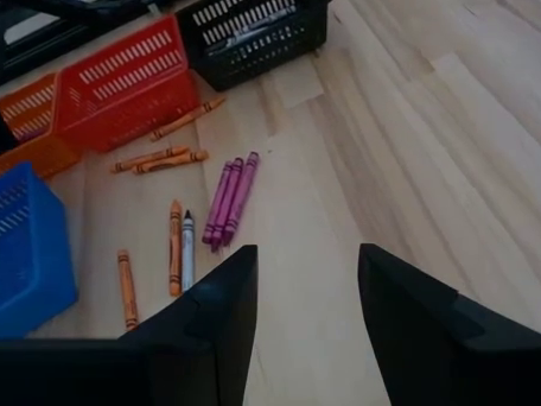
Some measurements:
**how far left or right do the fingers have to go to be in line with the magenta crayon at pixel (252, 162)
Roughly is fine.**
left by 30 mm

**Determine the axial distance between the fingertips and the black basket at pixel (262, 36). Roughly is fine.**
roughly 305 mm

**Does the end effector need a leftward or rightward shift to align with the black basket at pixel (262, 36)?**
left

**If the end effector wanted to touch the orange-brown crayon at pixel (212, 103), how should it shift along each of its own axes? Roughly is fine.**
left by 75 mm / up by 0 mm / forward by 320 mm

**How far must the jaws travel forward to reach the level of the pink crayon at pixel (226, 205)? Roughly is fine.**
roughly 208 mm

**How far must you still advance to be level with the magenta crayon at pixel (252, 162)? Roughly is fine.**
roughly 240 mm

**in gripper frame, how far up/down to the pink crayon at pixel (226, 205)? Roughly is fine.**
down by 70 mm

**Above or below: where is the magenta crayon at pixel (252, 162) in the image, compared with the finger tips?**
above

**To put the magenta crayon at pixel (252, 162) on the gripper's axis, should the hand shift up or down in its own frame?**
down

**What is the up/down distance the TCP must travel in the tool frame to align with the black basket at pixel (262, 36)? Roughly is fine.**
up by 67 mm

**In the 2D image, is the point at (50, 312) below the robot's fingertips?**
yes

